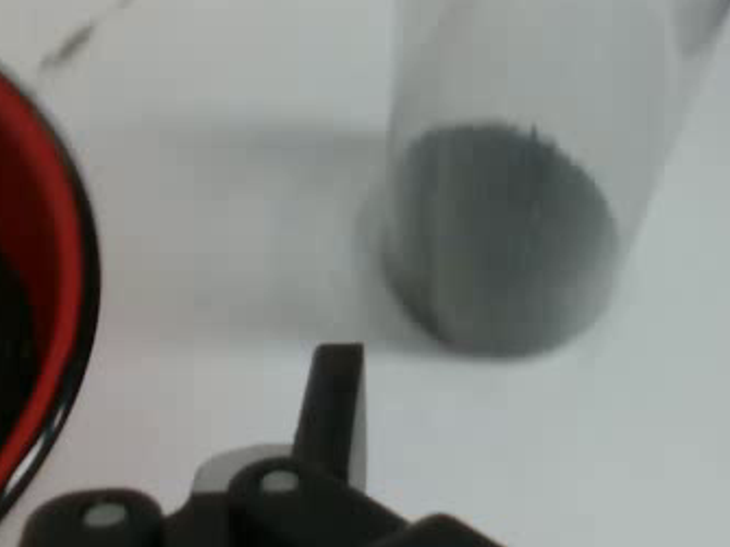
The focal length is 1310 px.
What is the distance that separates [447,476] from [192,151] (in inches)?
4.55

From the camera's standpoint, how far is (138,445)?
330 millimetres

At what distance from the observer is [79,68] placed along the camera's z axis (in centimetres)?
37.8

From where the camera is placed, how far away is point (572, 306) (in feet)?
1.039

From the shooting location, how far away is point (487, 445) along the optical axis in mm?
331

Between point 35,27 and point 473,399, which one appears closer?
point 473,399

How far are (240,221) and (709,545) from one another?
0.147 m

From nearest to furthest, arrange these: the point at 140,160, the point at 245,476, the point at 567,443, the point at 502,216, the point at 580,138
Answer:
the point at 245,476
the point at 580,138
the point at 502,216
the point at 567,443
the point at 140,160

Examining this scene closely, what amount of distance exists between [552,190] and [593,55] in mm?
46

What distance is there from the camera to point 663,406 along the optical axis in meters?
0.335

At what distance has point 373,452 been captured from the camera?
33.0cm

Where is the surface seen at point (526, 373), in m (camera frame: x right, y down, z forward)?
(0.042, 0.026, 0.339)

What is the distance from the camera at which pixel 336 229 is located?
14.08 inches

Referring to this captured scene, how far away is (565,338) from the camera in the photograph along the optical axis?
13.33 inches

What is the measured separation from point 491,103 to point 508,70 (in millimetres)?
12

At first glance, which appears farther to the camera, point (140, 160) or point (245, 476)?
point (140, 160)

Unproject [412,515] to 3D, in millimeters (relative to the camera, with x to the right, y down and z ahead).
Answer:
(12, 59, 322)

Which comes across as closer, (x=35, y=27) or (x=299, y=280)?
(x=299, y=280)

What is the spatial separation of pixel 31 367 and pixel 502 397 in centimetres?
11.5

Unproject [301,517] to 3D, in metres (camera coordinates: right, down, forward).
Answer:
(-0.006, 0.025, 0.136)

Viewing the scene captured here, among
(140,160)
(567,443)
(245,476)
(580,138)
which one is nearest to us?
(245,476)

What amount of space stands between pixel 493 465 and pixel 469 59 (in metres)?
0.129

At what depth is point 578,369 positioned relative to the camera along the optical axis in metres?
0.340
